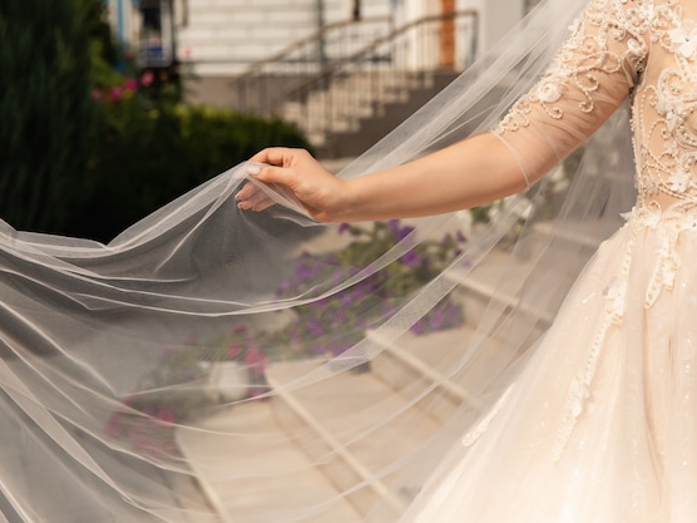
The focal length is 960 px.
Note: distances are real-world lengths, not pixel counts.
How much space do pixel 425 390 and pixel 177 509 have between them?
0.68 m

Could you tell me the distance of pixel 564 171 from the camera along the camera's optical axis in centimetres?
249

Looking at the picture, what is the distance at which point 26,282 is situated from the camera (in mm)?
2248

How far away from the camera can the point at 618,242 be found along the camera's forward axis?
203 cm

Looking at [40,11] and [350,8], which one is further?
[350,8]

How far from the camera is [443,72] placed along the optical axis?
1436 cm

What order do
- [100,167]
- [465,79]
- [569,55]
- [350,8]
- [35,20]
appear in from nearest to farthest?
1. [569,55]
2. [465,79]
3. [35,20]
4. [100,167]
5. [350,8]

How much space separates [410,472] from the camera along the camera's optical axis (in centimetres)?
227

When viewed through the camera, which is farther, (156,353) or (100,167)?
(100,167)

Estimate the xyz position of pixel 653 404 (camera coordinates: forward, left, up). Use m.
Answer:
(1.83, -0.58, -0.27)

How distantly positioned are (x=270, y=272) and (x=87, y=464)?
62 cm

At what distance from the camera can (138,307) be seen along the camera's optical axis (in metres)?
2.33

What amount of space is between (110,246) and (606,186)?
3.95 ft

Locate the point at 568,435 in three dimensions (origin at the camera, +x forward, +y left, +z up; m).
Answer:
(1.85, -0.42, -0.34)

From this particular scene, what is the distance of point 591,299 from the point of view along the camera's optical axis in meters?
1.99

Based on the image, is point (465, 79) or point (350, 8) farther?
point (350, 8)

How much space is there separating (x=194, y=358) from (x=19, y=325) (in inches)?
16.8

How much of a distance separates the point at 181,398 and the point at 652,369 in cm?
114

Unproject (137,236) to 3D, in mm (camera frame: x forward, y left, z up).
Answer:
(2254, 495, 59)

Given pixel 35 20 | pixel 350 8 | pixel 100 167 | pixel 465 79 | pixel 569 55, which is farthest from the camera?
pixel 350 8

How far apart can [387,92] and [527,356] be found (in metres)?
13.0

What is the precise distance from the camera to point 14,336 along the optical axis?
88.7 inches

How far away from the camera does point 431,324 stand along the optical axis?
8.10 ft
